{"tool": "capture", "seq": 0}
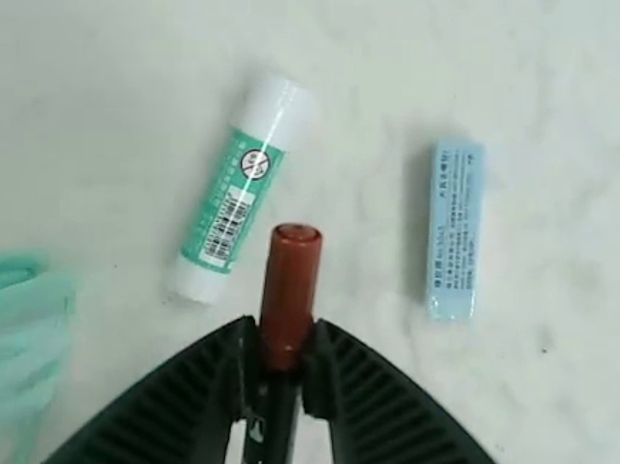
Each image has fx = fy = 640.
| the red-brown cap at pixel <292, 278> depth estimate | 13 centimeters |
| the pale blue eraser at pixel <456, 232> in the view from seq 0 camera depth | 21 centimeters |
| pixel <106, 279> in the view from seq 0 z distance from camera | 24 centimeters |
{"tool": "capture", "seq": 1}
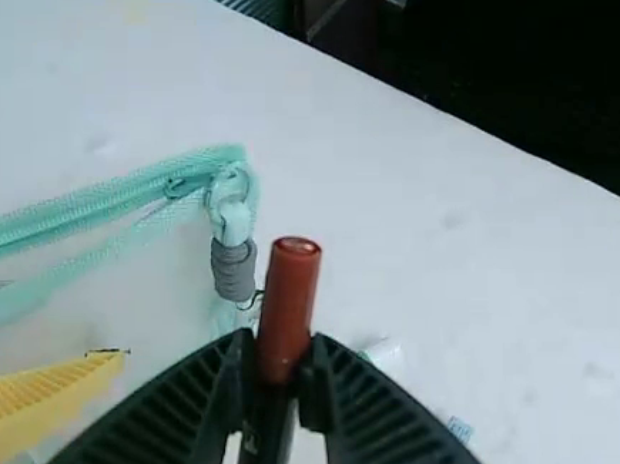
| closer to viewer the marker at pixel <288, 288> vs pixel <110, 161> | the marker at pixel <288, 288> |
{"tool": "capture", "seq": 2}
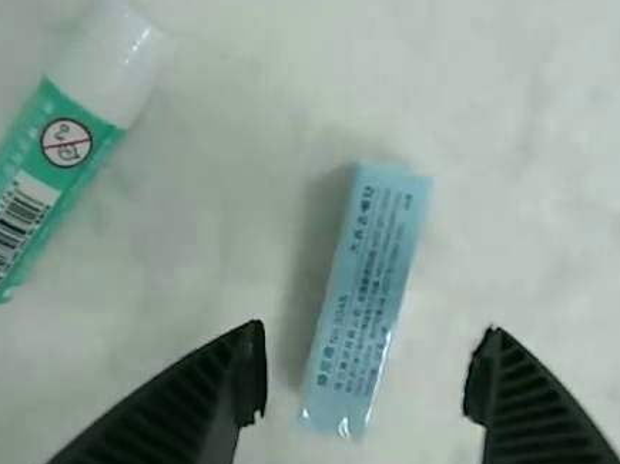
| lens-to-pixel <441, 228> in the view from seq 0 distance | 21 centimeters |
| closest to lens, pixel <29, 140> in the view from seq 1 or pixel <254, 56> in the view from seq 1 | pixel <29, 140> in the view from seq 1 |
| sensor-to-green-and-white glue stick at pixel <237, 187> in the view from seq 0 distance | 21 centimeters |
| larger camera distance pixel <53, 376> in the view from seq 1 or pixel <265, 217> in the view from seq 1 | pixel <265, 217> in the view from seq 1 |
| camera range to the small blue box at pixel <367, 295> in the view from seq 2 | 14 centimeters |
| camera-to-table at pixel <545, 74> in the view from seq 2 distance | 14 centimeters |
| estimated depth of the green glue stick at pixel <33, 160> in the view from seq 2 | 13 centimeters |
